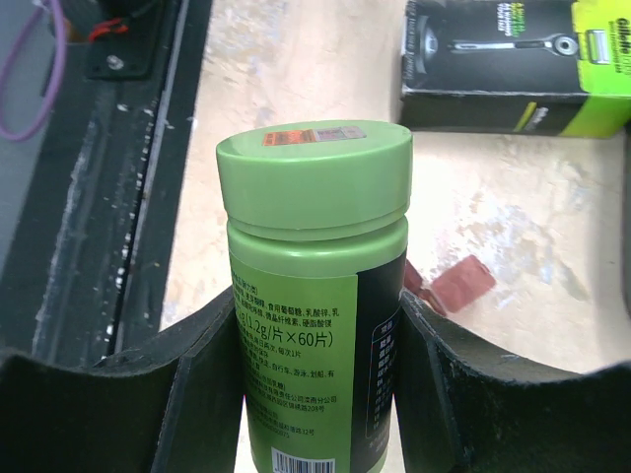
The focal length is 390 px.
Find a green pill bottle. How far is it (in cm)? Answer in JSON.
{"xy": [316, 192], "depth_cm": 7.8}
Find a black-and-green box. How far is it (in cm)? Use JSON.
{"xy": [525, 66], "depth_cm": 29.9}
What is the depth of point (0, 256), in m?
0.345
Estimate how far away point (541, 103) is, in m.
0.296
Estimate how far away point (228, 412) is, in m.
0.107
